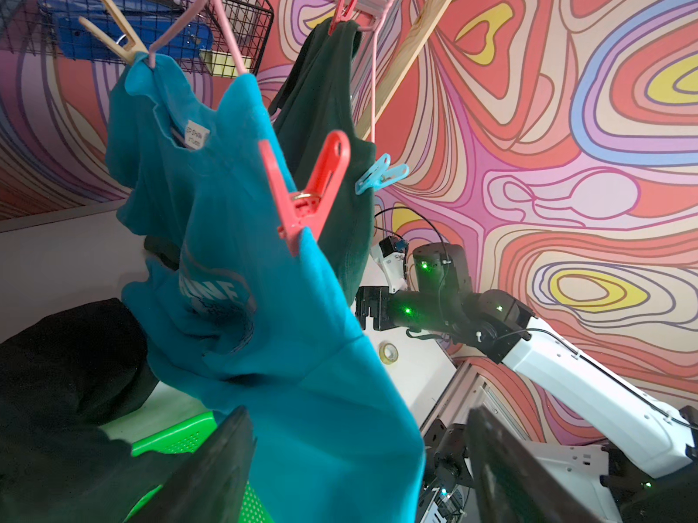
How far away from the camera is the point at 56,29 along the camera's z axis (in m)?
0.25

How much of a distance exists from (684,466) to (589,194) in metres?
0.40

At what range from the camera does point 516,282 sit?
66.0 centimetres

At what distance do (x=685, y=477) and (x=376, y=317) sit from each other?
366 mm

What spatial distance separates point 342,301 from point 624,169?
24.28 inches

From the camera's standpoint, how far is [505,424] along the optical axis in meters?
0.77

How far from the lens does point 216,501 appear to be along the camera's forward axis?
0.253ft

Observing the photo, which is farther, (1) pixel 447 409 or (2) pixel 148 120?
(1) pixel 447 409

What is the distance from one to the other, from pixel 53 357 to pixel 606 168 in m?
0.87

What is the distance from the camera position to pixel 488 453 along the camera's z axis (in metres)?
0.08

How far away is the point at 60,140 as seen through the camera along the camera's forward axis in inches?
18.93

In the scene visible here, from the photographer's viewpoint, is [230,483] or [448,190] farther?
[448,190]

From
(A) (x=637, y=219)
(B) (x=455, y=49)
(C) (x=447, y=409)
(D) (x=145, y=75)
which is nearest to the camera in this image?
(D) (x=145, y=75)

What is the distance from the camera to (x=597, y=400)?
1.066ft

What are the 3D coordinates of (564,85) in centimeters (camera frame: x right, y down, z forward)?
(37.9, -28.9, 49.9)

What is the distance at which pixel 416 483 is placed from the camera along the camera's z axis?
0.344ft

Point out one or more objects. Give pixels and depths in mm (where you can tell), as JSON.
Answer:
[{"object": "red-pink clothespin", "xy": [307, 199]}, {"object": "light blue clothespin", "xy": [380, 174], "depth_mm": 286}]

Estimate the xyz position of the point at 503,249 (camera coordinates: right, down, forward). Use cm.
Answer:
(35.2, -2.6, 65.6)
